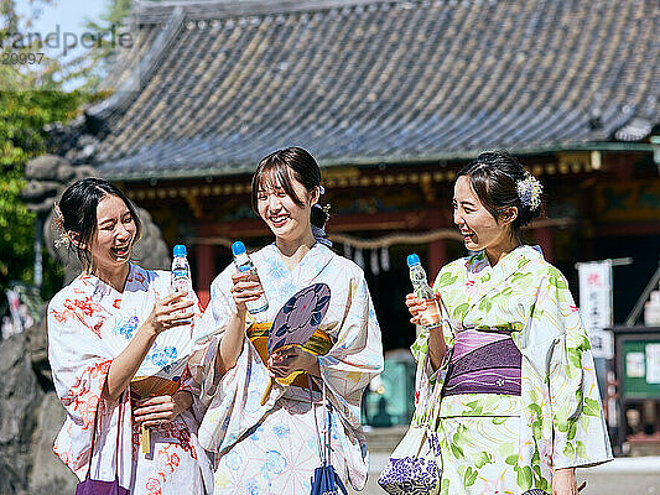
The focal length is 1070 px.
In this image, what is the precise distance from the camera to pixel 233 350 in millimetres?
3639

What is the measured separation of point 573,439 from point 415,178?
9.74 m

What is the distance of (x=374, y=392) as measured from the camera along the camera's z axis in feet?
42.9

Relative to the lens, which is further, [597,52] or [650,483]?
[597,52]

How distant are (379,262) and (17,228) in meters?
6.98

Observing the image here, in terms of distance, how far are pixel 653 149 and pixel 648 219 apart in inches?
82.2

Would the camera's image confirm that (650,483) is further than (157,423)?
Yes

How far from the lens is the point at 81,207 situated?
377 cm

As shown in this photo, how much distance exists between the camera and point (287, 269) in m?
3.77

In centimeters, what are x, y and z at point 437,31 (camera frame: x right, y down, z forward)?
(164, -329, 1635)

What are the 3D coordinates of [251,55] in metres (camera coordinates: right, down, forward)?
(-1.24, -3.06, 17.04)

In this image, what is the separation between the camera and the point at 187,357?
3.72 m

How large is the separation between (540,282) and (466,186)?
0.43 meters

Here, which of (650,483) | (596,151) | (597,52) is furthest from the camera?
(597,52)

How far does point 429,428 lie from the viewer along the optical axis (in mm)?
3719

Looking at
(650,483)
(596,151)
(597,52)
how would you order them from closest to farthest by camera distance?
(650,483), (596,151), (597,52)

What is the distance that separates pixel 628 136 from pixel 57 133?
27.1ft

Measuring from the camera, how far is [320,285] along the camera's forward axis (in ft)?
12.1

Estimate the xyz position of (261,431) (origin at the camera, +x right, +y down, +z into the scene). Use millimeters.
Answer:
(-231, 624, 3641)

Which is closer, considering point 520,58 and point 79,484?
point 79,484

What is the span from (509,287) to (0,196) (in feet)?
50.7

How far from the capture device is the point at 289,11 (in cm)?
1778

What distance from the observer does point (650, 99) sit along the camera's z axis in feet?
43.9
